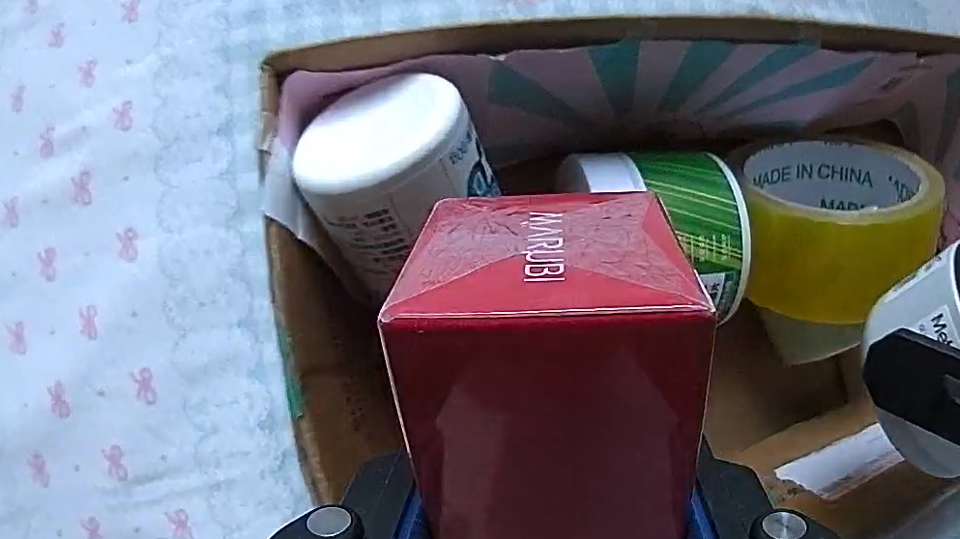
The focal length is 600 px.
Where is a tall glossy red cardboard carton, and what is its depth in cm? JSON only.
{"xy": [545, 327], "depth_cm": 7.3}
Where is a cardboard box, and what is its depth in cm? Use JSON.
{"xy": [770, 419], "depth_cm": 26.0}
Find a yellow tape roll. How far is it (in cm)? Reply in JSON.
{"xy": [808, 213], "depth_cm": 20.1}
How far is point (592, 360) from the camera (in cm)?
7.5
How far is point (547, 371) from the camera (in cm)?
7.5
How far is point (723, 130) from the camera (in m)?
0.254
